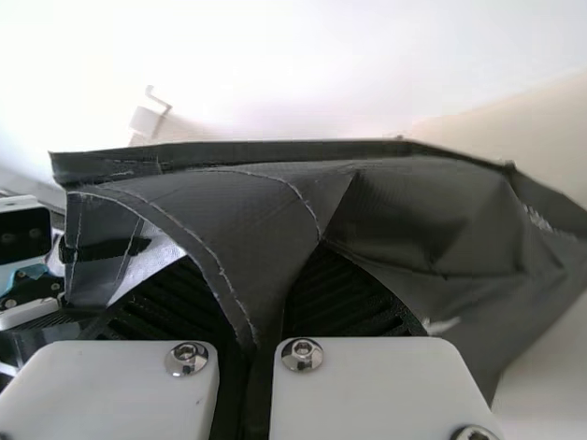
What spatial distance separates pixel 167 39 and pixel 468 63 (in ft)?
1.68

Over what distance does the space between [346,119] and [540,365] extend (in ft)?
1.65

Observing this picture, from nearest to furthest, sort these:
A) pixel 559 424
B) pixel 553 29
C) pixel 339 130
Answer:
pixel 559 424 → pixel 553 29 → pixel 339 130

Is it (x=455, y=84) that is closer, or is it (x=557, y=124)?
(x=557, y=124)

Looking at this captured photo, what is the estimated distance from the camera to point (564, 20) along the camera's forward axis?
40.4cm

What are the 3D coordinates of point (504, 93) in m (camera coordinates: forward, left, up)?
(0.530, -0.307, 0.184)

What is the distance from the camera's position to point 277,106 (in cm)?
73.8

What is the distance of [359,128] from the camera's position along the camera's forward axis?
2.381 ft

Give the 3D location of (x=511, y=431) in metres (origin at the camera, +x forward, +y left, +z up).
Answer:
(0.382, -0.229, -0.222)

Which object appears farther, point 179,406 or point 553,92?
point 553,92

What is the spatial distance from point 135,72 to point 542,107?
0.76 meters

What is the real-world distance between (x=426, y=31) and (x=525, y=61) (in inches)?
5.25

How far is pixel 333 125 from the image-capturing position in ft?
2.43

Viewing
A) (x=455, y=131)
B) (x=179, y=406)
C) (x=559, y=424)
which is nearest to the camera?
(x=179, y=406)

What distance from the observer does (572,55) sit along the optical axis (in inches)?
17.39

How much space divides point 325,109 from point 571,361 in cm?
53.1

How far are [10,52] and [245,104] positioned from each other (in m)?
0.60

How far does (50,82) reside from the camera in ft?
3.09

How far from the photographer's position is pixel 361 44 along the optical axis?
52.3 centimetres

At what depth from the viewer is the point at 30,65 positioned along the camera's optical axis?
890 mm

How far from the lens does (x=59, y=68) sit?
2.838ft

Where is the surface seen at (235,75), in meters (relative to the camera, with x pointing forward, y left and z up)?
(0.693, 0.111, 0.275)

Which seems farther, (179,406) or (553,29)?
(553,29)
